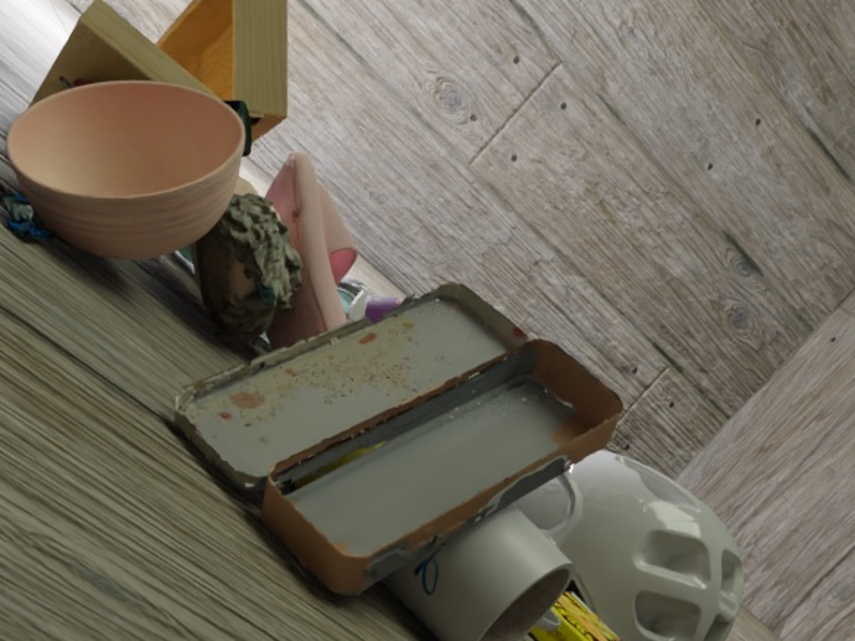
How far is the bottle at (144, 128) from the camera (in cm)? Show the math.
Edges: (19, 118), (253, 138)
Physical span across the view: about 16.7 cm
Apparent span = sqrt((253 - 19)^2 + (138 - 118)^2) = 235 px
Focal length: about 1350 px
Distance = focal length * physical span / apparent span = 1350 * 16.7 / 235 = 95.9 cm
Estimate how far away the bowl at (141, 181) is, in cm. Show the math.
Edges: (7, 154), (243, 154)
Physical span across the view: about 15.4 cm
Apparent span = 243 - 7 = 236 px
Distance = focal length * physical span / apparent span = 1350 * 15.4 / 236 = 88.1 cm
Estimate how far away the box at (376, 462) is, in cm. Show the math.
Edges: (265, 528), (560, 346)
Physical span across the view: about 18.8 cm
Apparent span = sqrt((560 - 265)^2 + (528 - 346)^2) = 347 px
Distance = focal length * physical span / apparent span = 1350 * 18.8 / 347 = 73.1 cm
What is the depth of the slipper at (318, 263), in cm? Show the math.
Edges: (301, 152), (305, 340)
Physical span across the view: about 14.6 cm
Apparent span = sqrt((305 - 301)^2 + (340 - 152)^2) = 188 px
Distance = focal length * physical span / apparent span = 1350 * 14.6 / 188 = 104.8 cm
